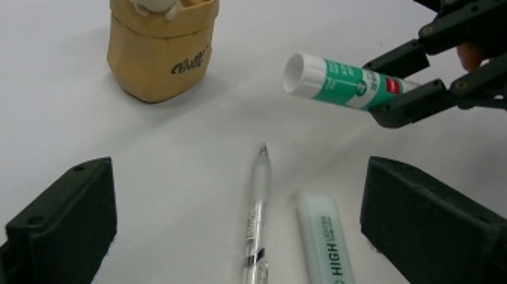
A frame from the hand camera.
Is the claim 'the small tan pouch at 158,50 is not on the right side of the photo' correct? Yes
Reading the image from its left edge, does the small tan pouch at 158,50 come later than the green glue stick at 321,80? No
